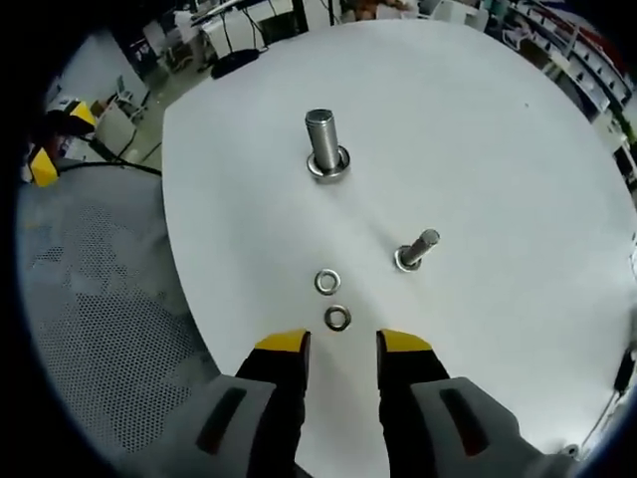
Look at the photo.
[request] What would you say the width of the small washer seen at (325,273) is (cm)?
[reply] 1.9cm.
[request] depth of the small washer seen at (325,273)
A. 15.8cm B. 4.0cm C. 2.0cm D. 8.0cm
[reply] A
